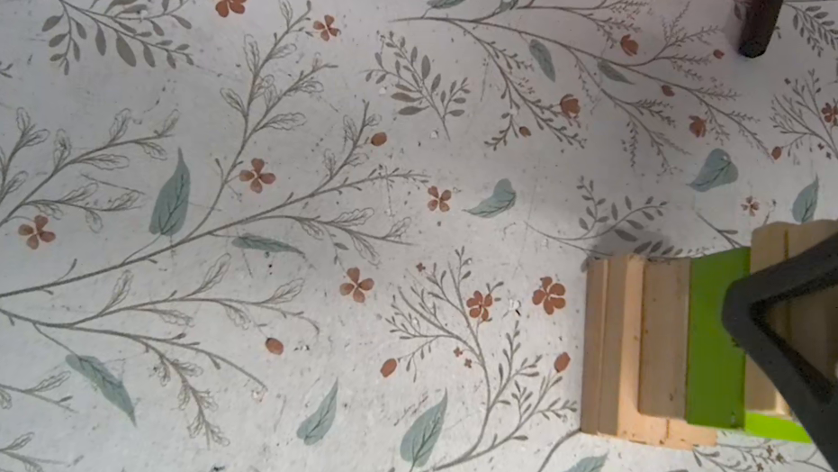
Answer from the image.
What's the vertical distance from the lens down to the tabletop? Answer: 265 millimetres
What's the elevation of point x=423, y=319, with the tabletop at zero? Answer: 0 millimetres
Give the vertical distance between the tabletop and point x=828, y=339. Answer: 113 millimetres
